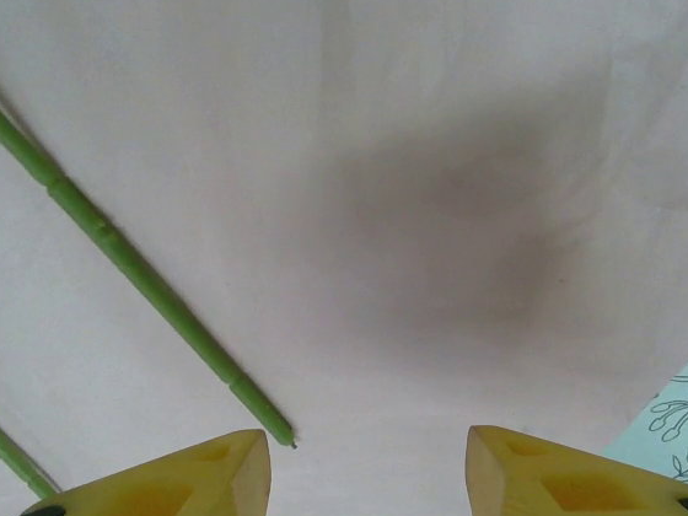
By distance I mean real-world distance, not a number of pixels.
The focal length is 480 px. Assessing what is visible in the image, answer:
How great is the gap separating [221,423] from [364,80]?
12.2 cm

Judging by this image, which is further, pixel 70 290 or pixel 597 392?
pixel 70 290

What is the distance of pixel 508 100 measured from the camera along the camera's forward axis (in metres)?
0.101

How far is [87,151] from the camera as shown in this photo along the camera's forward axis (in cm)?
12.8

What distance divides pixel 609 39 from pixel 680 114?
0.85 inches

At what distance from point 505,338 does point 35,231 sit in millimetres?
139

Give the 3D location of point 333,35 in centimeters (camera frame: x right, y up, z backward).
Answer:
(-0.2, 4.7, -10.2)

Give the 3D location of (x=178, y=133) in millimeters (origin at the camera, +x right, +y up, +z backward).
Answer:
(-41, 31, -120)

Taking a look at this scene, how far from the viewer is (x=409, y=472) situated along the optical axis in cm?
15.7

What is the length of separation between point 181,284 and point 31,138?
0.178 ft

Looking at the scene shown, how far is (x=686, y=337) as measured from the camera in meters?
0.116

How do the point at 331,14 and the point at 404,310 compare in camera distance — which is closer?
the point at 331,14

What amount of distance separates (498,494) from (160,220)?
0.106 metres

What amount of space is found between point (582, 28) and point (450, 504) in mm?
147

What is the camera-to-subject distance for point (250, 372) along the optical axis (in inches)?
5.97

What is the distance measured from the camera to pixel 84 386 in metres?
0.171

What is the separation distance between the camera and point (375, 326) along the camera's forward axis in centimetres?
13.4

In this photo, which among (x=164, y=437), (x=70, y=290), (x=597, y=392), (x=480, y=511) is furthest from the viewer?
(x=164, y=437)

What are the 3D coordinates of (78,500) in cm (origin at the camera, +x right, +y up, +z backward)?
(-3.7, -3.4, -6.6)

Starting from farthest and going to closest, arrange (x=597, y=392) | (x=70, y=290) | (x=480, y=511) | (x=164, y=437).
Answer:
(x=164, y=437) → (x=70, y=290) → (x=597, y=392) → (x=480, y=511)

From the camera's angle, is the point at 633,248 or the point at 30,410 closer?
the point at 633,248

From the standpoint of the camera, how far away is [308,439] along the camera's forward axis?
0.160m

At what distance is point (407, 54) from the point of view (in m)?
0.101
